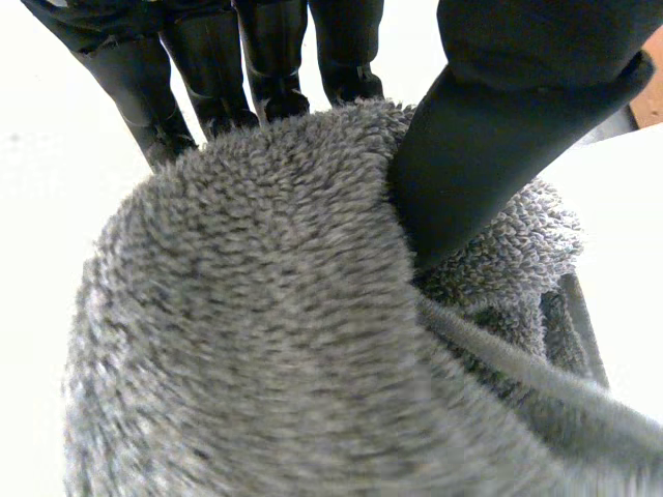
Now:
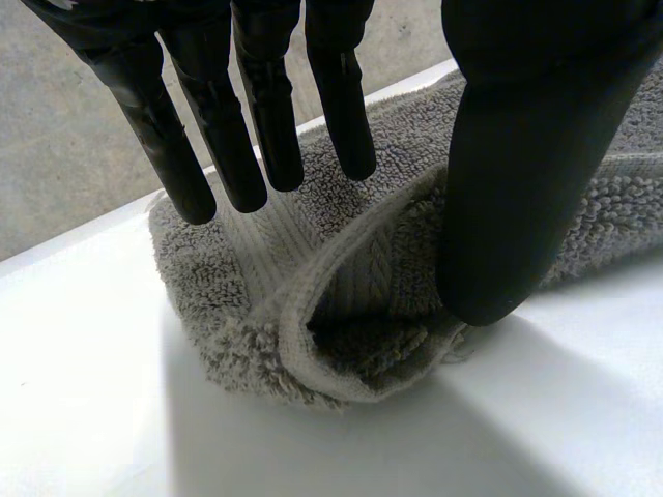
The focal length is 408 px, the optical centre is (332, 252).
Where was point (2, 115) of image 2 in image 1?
out of view
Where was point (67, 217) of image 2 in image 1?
out of view
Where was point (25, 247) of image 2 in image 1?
out of view
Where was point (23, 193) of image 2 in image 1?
out of view
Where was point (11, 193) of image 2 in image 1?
out of view
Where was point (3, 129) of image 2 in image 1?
out of view
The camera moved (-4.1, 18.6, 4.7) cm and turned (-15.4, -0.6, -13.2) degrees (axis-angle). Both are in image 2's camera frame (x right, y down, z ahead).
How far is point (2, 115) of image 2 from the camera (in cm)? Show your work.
Match in image 1: out of view, so can't triangulate
Estimated depth ≈ 49.7 cm
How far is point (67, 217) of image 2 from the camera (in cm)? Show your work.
Match in image 1: out of view, so can't triangulate
Estimated depth ≈ 55.3 cm
